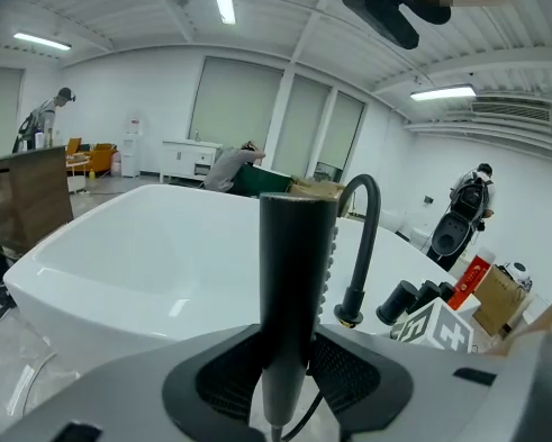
the surface at (x=424, y=153) depth (from camera) (feet)	9.9
the white bathtub at (x=136, y=267) depth (from camera) (feet)	1.7
the surface at (x=135, y=324) depth (from camera) (feet)	1.4
the surface at (x=260, y=187) depth (from camera) (feet)	9.9
the surface at (x=247, y=131) depth (from camera) (feet)	10.6
the surface at (x=207, y=313) depth (from camera) (feet)	2.2
